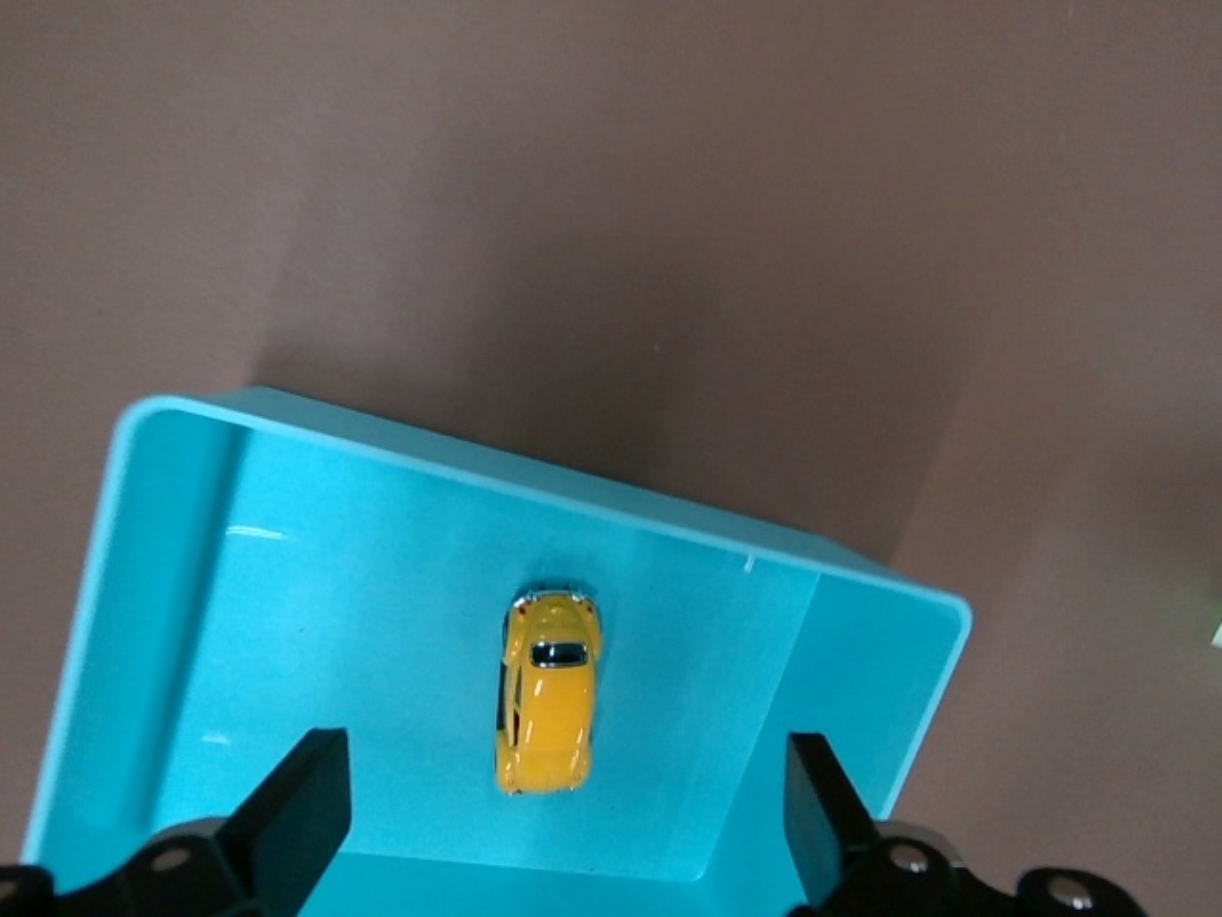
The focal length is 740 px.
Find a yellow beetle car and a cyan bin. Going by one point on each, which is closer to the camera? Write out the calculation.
Yellow beetle car: pixel (548, 692), depth ≈ 33.8 cm
Cyan bin: pixel (172, 553), depth ≈ 28.5 cm
Depths: 28.5 < 33.8
Closer to the camera: cyan bin
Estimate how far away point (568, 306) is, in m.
0.335
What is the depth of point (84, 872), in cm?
28.8
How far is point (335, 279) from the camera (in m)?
0.309
